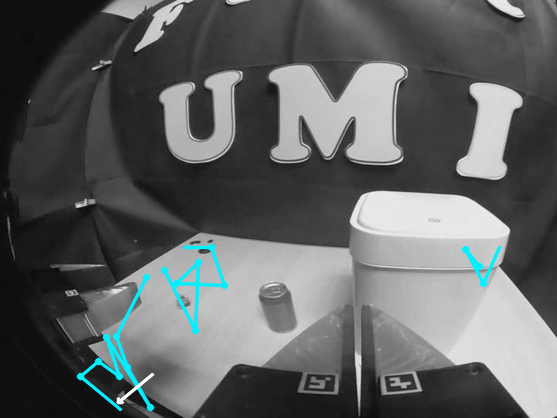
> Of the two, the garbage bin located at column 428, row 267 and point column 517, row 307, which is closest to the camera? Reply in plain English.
Comparing how far the garbage bin located at column 428, row 267 and point column 517, row 307 are from the camera, the nearer is the garbage bin located at column 428, row 267.
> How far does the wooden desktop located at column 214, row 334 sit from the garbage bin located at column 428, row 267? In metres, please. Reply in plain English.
From the garbage bin located at column 428, row 267 to the wooden desktop located at column 214, row 334 it is 0.444 meters.
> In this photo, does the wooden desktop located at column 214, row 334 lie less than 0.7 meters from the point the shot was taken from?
yes
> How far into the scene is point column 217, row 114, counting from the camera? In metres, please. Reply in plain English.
The estimated depth of point column 217, row 114 from the camera is 0.626 meters.
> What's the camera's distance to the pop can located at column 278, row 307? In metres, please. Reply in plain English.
The z-distance from the camera to the pop can located at column 278, row 307 is 0.398 meters.
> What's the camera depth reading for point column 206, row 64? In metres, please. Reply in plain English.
In camera coordinates, point column 206, row 64 has a depth of 0.570 meters.
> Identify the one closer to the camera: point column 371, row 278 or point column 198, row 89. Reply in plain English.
Looking at point column 371, row 278 and point column 198, row 89, the camera sits closer to point column 371, row 278.
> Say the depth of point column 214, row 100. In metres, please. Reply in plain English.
In this image, the depth of point column 214, row 100 is roughly 0.610 meters.
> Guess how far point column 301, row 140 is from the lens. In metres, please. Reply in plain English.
The distance from the camera to point column 301, row 140 is 0.595 meters.
